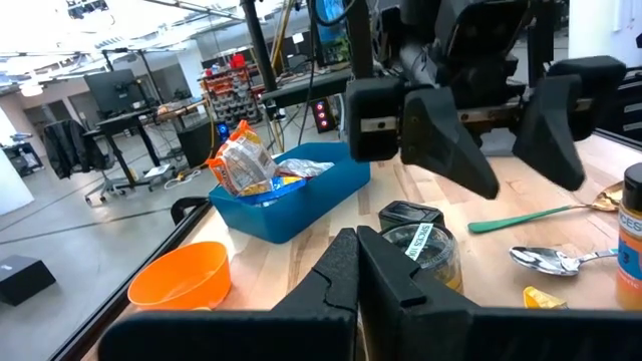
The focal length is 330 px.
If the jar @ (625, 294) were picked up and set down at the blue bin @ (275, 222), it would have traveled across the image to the left.
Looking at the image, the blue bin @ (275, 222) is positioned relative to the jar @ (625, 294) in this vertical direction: up.
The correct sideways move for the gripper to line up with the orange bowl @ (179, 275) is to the left.
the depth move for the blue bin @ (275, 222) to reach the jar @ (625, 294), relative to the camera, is closer
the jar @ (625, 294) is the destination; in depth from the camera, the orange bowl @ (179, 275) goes closer
